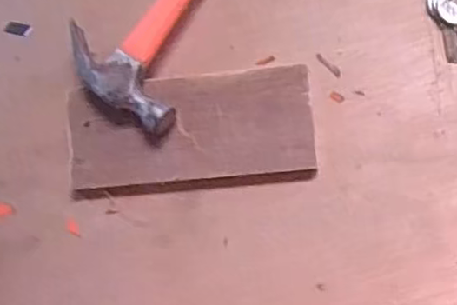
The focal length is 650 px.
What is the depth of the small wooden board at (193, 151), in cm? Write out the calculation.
Edges: (70, 141), (313, 120)
True size ≈ 18.0 cm
Size in the image = √((313 - 70)² + (141 - 120)²) = 244 px
Distance = focal length · true size / size in the image = 650 · 18.0 / 244 = 48.0 cm
